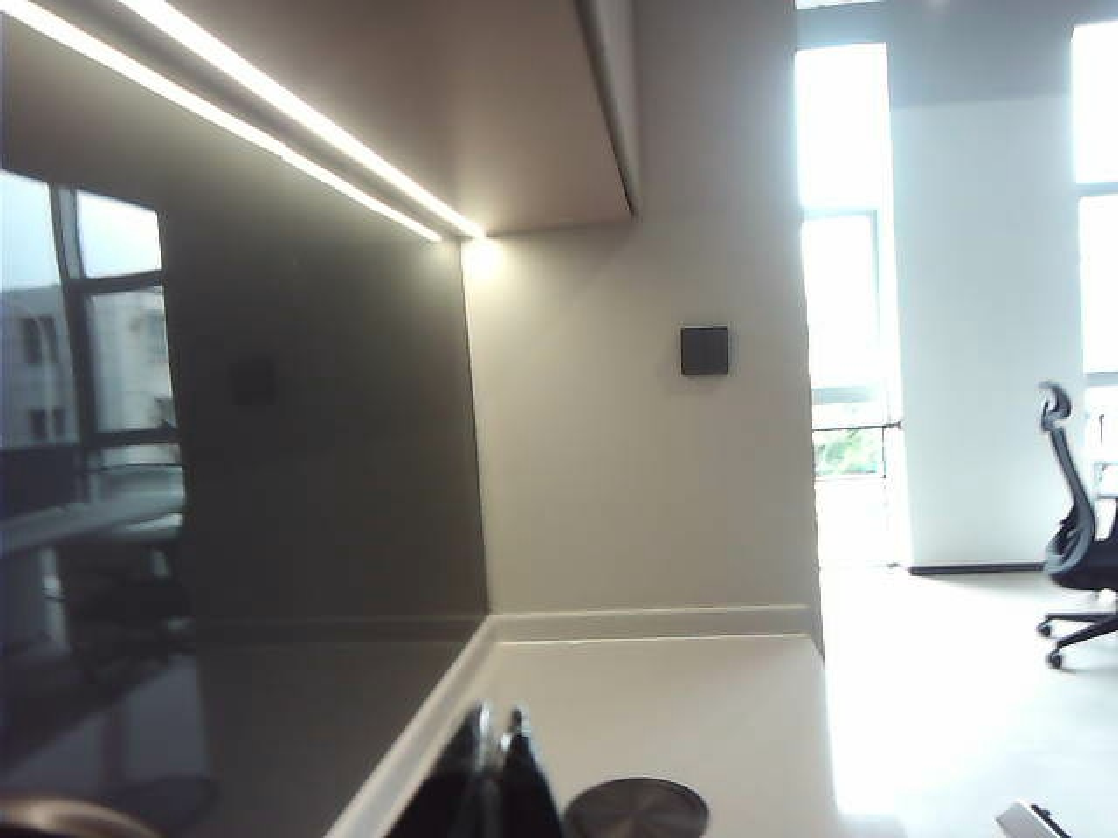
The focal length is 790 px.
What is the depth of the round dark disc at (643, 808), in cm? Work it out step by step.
Actual size ≈ 16.1 cm
Opposite edges: (568, 808), (706, 808)
Size in the image = 706 − 568 = 138 px
Distance from the camera = focal length × actual size / size in the image = 790 × 16.1 / 138 = 92.2 cm
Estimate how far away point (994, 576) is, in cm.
398.9
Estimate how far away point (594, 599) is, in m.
1.503
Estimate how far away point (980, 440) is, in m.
4.117
